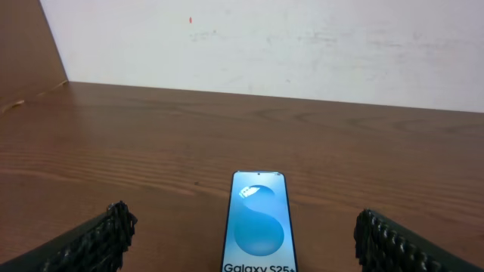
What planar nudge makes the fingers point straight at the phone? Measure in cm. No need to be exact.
right: 2 centimetres, down: 14 centimetres
